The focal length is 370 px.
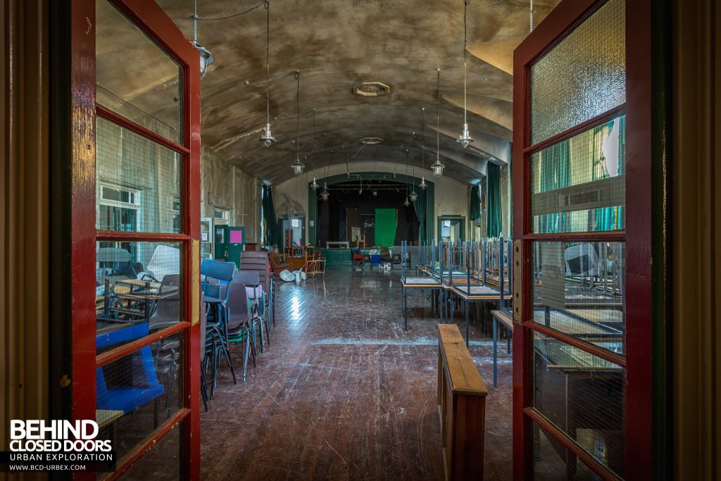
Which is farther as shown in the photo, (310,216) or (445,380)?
(310,216)

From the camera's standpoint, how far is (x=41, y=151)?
2.67 feet

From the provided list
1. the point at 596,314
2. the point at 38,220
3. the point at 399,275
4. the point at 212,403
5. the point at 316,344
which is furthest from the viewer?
the point at 399,275

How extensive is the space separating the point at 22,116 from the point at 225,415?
7.10 ft

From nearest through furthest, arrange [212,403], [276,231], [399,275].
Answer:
1. [212,403]
2. [399,275]
3. [276,231]

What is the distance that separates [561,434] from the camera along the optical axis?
1232mm

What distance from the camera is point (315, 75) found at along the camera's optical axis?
6.96 metres

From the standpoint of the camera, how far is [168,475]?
5.31 feet

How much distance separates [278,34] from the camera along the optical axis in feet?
17.3

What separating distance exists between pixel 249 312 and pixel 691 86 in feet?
10.2

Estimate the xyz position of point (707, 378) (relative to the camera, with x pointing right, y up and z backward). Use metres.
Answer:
(0.75, -0.30, -0.80)

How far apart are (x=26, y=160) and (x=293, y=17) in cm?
495

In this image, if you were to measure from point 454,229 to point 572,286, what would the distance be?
15.9 metres

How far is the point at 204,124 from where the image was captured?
7809 mm

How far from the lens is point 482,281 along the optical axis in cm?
507

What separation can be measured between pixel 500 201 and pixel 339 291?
5999 mm

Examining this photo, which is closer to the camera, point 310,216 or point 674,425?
point 674,425

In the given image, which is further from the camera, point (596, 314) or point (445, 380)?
point (445, 380)

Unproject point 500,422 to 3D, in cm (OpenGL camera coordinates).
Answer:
(89, -116, -236)

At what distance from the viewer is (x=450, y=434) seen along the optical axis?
157 cm

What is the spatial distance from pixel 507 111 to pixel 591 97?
7578 mm

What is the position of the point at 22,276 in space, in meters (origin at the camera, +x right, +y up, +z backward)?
(-0.73, -0.08, -0.81)

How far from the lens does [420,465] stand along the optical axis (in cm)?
189
